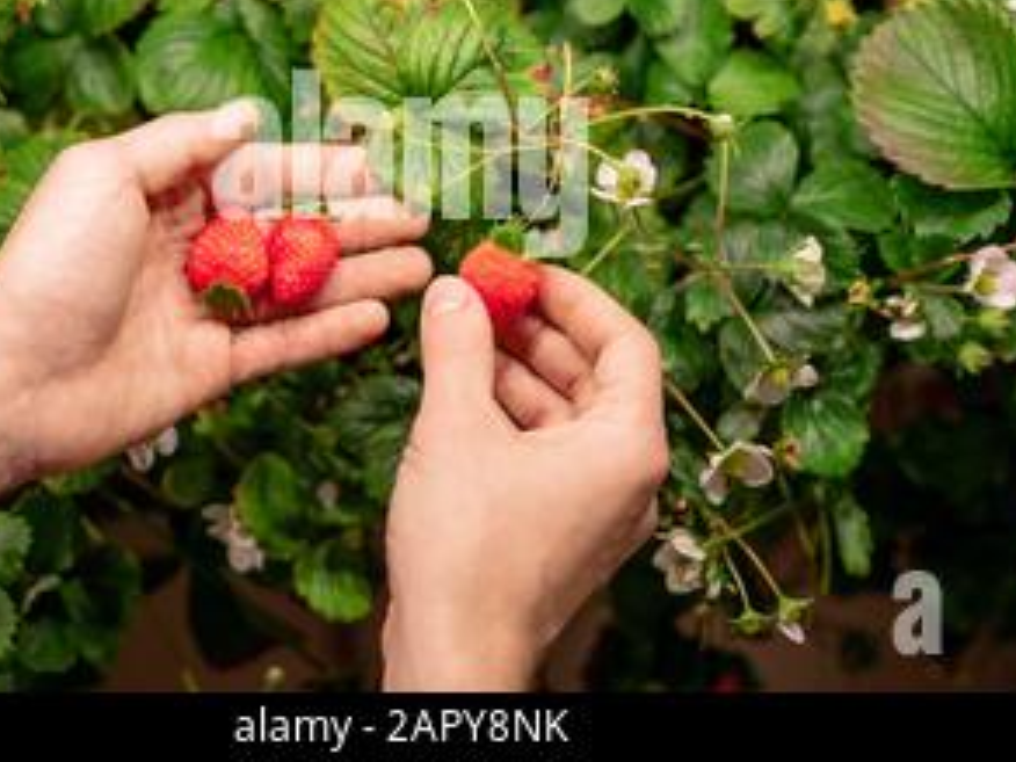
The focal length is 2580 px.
(1) Determine whether the red strawberry near (227,266) is wider than 0.05 m. (yes/no)
Solution: no
(2) Measure the straight-line distance from the red strawberry near (227,266) to the green leaf near (412,46).
Solution: ~0.092 m
